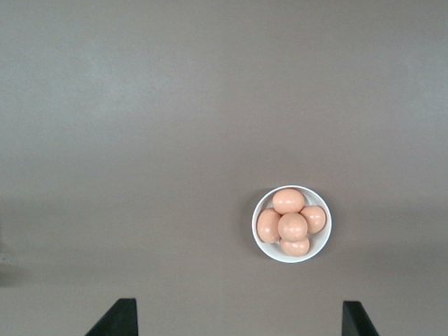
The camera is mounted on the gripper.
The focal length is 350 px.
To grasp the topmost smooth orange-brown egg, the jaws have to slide right.
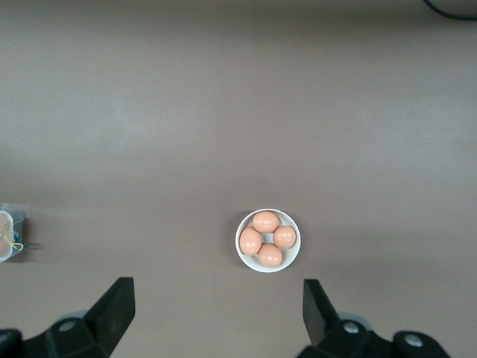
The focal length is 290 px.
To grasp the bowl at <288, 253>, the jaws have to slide right.
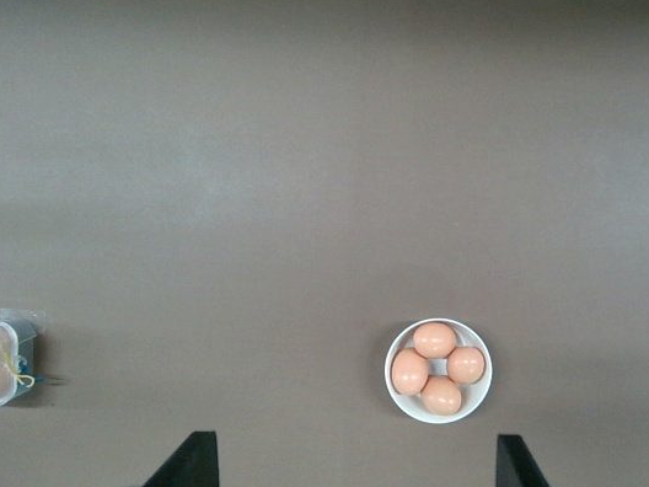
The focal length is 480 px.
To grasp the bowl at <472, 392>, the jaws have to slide right.
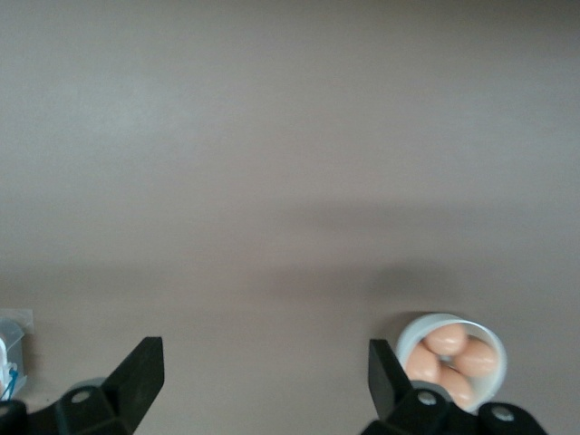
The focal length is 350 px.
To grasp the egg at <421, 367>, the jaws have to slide right.
